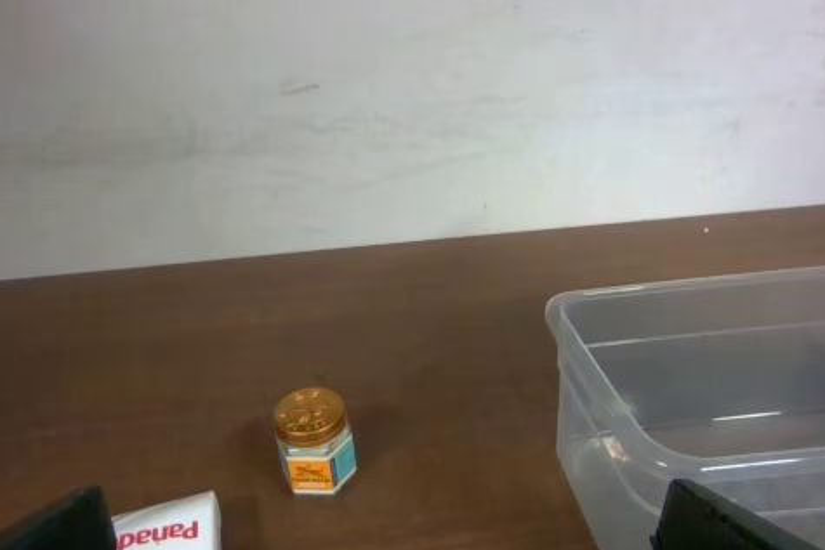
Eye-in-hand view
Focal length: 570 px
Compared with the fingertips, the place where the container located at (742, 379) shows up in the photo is higher.
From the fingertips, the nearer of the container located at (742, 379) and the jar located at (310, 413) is the jar.
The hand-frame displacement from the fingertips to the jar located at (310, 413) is 4.3 cm left, 10.7 cm down and 17.4 cm forward.
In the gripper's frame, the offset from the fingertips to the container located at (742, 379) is 20.3 cm right, 10.4 cm down and 20.4 cm forward.
